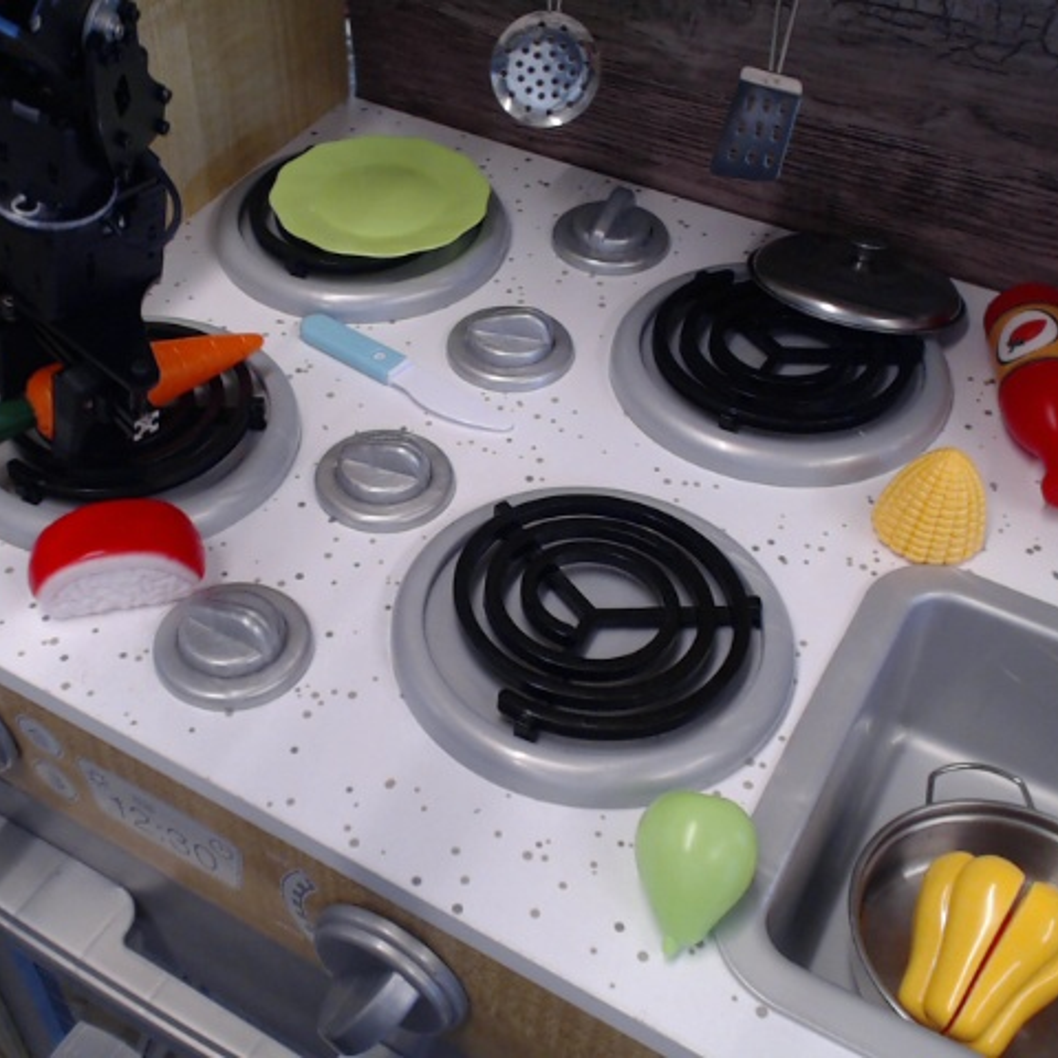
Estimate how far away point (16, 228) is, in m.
0.400
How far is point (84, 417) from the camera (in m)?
0.453
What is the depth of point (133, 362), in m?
0.434
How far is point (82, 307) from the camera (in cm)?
44.2
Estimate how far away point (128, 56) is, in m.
0.370
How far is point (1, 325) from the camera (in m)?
0.474
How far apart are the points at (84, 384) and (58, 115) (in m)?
0.096
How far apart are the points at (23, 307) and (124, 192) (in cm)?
5.5
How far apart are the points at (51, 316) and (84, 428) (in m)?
0.042
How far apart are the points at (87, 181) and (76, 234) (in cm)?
1.6
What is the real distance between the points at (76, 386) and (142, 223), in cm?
5.8
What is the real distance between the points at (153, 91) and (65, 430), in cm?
12.7
